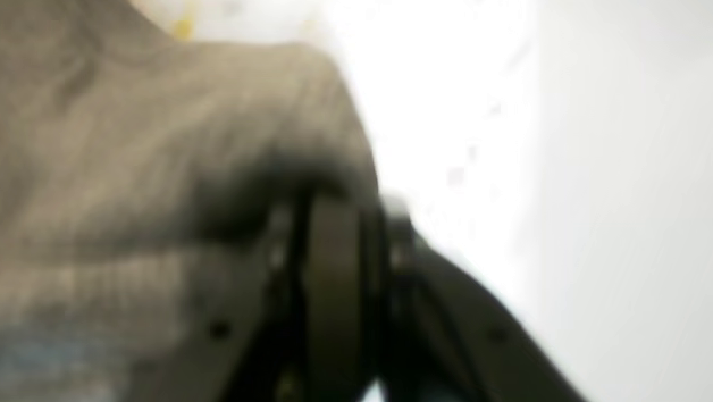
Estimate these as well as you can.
Farther one, the spot at (x=326, y=264) or the spot at (x=587, y=312)?
The spot at (x=587, y=312) is further away.
Tell me how far it is between the spot at (x=587, y=312) and the spot at (x=613, y=370).
I get 4.2 centimeters.
Would the spot at (x=613, y=370) be more than 40 centimeters from the camera in this shot?
No.
